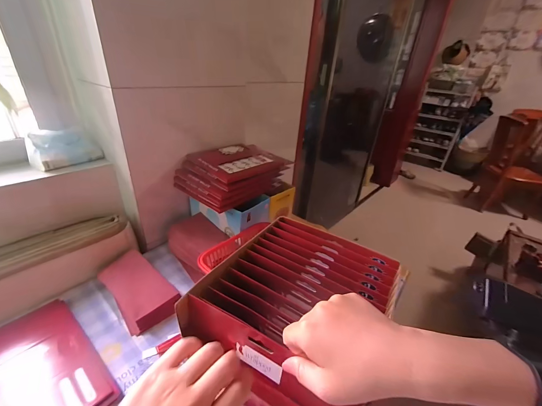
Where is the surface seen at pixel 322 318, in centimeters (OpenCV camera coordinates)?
(4.2, 9.5, 20.5)

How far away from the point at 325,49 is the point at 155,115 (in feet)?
3.64

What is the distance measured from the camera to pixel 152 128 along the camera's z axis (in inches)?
23.30

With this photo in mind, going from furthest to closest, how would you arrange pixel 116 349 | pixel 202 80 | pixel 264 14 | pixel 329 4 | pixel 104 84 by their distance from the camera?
1. pixel 329 4
2. pixel 264 14
3. pixel 202 80
4. pixel 104 84
5. pixel 116 349

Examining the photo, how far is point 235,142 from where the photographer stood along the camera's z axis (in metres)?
0.79

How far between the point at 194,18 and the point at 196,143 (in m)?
0.29

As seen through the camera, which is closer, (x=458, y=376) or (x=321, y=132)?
(x=458, y=376)

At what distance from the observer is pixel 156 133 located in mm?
603

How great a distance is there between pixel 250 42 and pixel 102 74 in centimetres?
68.2

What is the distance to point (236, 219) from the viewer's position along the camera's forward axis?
24.63 inches

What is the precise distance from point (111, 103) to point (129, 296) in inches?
15.88

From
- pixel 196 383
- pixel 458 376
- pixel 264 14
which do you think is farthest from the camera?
pixel 264 14

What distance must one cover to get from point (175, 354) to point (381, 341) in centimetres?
17.3

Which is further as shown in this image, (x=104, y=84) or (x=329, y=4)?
(x=329, y=4)

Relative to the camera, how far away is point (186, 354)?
0.737 feet

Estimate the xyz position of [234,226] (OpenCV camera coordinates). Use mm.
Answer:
(-93, 61, 637)

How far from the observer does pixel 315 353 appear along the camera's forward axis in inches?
7.63

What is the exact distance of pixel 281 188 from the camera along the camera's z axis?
0.73 m

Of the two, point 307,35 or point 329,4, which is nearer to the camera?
point 307,35

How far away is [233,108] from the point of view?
731 mm

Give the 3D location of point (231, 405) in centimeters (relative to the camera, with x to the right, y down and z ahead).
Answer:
(-3.2, 16.3, 20.1)

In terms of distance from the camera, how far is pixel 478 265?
1.66 meters

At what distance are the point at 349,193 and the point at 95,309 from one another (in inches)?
92.10
